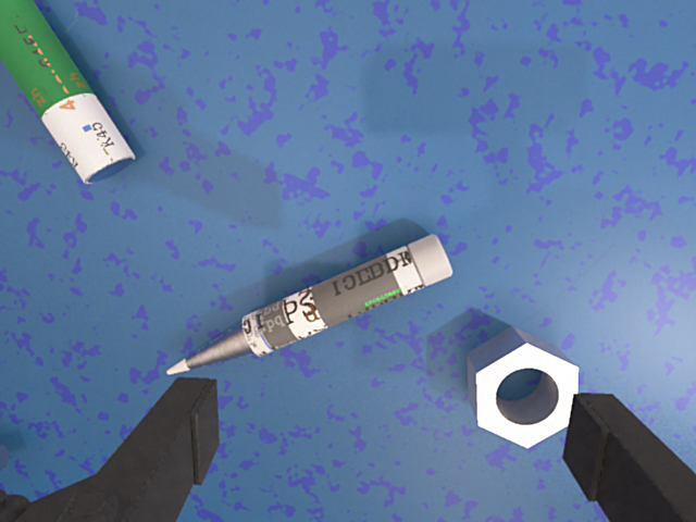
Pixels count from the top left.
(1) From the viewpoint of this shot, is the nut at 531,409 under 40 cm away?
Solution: Yes.
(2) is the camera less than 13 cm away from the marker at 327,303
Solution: No.
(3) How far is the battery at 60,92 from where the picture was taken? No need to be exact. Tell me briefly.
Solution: It's roughly 18 cm from the lens.
